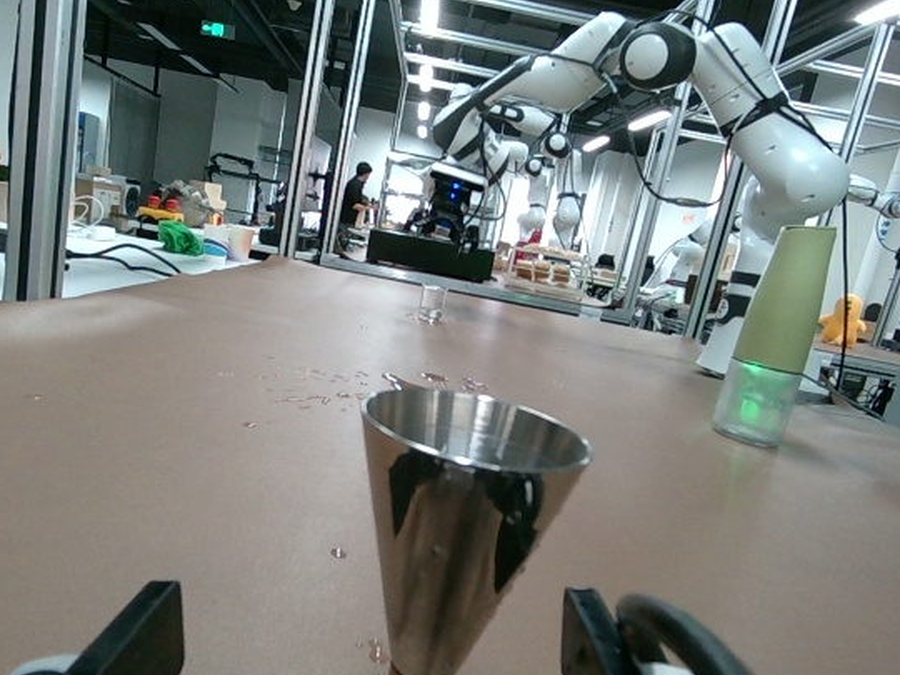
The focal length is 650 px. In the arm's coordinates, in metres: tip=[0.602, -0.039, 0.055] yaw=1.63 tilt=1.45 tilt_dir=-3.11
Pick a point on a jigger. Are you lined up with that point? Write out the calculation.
Jigger: at (472, 474)
Going straight down, the gripper lands at: (372, 618)
Offset right in the image ≈ 0.011 m
Offset up in the image ≈ -0.042 m, ignoring height (the point only appears above the landing spot because of the viewpoint)
Image right, in the arm's axes = (cos(yaw), sin(yaw)) = (cos(1.63), sin(1.63)) = (-0.059, 0.998)
Image up, in the arm's axes = (-sin(yaw), cos(yaw)) = (-0.998, -0.059)
Move = offset right × image right + offset up × image up = 0.011 × (-0.059, 0.998) + (-0.042) × (-0.998, -0.059) = (0.041, 0.013) m
Goal = tip + move = (0.602, -0.039) + (0.041, 0.013) = (0.643, -0.026) m
Length of the move = √(0.041² + 0.013²) = 0.043 m
Lined up (within 0.02 m)? 0.043 ≥ 0.02, so no
